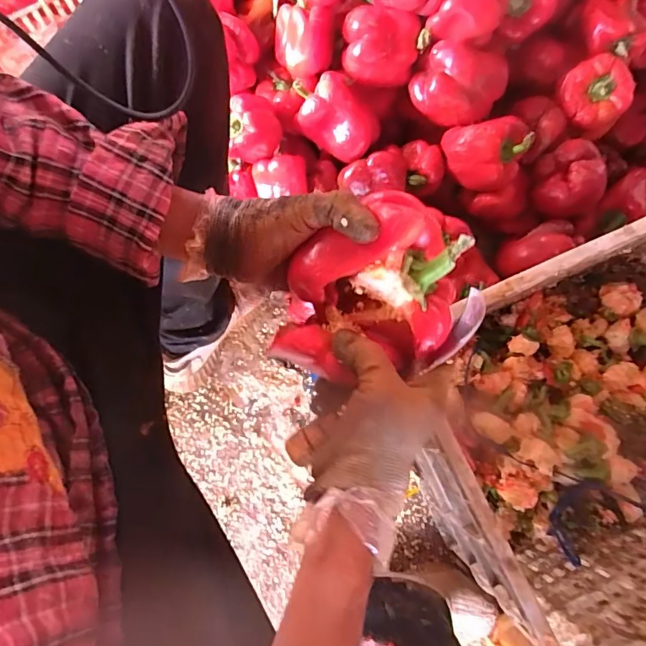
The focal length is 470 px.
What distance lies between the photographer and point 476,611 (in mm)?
668

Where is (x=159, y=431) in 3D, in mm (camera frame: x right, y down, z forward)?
(-117, 77, 335)

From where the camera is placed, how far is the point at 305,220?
0.311m

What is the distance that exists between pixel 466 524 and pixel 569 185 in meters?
0.462

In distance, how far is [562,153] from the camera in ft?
2.142

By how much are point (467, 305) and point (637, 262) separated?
1.976 feet

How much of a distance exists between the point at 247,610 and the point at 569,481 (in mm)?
524

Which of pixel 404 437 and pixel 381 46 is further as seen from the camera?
pixel 381 46

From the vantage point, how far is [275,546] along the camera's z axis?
70.9 centimetres

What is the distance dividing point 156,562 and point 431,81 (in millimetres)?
636

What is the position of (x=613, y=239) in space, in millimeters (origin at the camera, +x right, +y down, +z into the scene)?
(301, -87, 498)

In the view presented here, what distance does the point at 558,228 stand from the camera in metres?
0.688

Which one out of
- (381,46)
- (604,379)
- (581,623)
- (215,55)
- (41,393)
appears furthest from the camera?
(604,379)

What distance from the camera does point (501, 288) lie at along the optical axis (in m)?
0.484

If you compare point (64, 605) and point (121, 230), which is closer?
point (64, 605)

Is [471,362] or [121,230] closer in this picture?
[121,230]

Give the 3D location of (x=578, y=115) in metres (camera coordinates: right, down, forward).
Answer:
(0.350, -0.285, 0.650)

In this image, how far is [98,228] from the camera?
306 mm

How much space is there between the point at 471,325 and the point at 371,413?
0.103 meters

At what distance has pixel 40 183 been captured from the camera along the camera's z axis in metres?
0.290

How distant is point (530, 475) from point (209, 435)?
46.8 cm

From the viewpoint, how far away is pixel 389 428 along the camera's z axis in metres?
0.287

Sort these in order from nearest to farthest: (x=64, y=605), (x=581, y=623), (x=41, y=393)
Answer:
1. (x=64, y=605)
2. (x=41, y=393)
3. (x=581, y=623)
